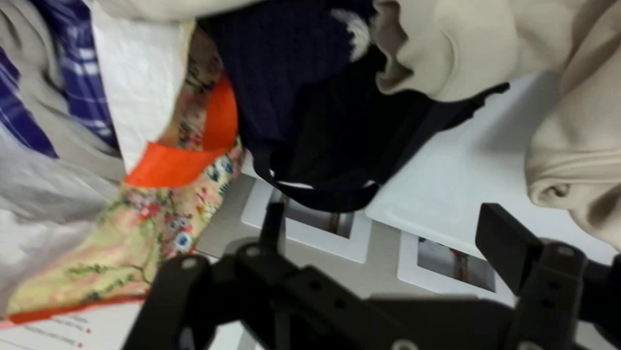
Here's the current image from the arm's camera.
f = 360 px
1. Compare pixel x=178, y=332 with pixel x=262, y=161: which one is closer to the camera?
Between pixel x=178, y=332 and pixel x=262, y=161, the one that comes first in depth is pixel x=178, y=332.
2. What's the camera depth reading for pixel x=525, y=14? No need to be exact.
From where the picture was taken, pixel x=525, y=14 is about 29 centimetres away.
3. Give the depth of pixel x=190, y=93 relative to the camera. No need to be exact.
The range from the camera to pixel x=190, y=93 is 32 centimetres.
